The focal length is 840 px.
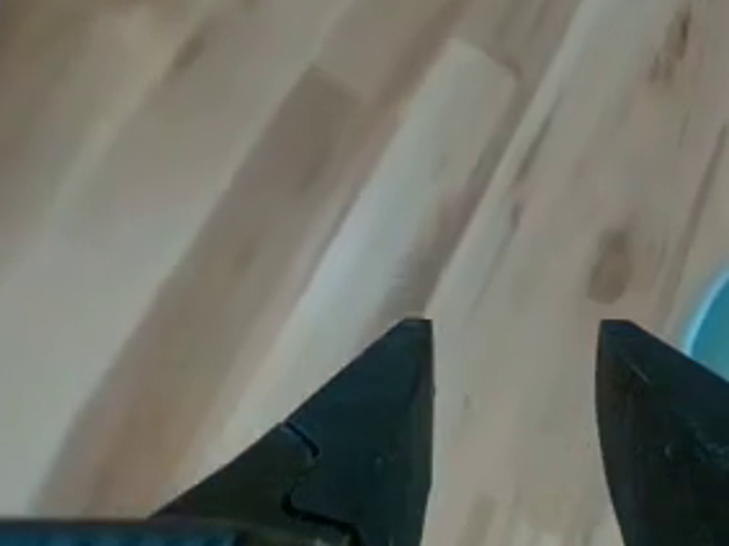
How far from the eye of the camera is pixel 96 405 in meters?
0.291

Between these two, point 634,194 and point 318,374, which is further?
point 634,194

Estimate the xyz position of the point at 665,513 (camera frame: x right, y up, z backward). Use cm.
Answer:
(3.0, -2.4, -8.1)

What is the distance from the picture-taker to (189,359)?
0.987 ft

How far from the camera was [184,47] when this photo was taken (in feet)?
1.070

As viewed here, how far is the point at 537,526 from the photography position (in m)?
0.316

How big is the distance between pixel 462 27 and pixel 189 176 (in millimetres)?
136

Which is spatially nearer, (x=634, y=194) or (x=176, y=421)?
(x=176, y=421)

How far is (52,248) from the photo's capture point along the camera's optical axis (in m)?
0.299

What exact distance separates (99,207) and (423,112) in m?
0.132

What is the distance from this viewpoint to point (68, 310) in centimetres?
29.5

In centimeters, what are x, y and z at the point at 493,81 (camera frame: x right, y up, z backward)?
(5.7, 8.4, -35.6)

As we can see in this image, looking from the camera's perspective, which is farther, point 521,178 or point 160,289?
point 521,178

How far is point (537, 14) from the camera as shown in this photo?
0.370 meters

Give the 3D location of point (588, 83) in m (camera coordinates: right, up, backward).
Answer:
(0.102, 0.086, -0.368)

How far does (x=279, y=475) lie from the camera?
66 millimetres

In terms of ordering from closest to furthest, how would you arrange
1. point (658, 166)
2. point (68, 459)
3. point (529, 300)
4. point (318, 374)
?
point (68, 459), point (318, 374), point (529, 300), point (658, 166)

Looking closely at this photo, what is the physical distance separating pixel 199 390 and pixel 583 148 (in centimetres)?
19.0

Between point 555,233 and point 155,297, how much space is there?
0.528 feet

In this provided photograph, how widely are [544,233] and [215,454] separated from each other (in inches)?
6.16

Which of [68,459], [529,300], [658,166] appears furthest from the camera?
[658,166]

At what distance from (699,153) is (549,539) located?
18.8cm

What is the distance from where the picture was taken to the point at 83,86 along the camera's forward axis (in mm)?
314
